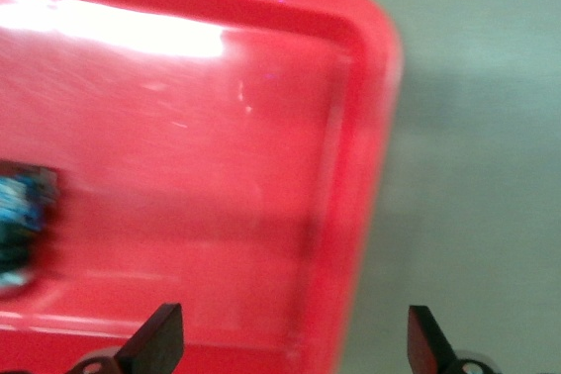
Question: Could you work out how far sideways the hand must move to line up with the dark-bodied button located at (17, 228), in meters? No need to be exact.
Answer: Estimate: 0.16 m left.

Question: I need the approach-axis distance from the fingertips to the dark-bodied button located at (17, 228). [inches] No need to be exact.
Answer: Around 2 in forward.

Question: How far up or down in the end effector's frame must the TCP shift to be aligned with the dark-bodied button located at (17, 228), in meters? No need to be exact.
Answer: Shift 0.03 m up.

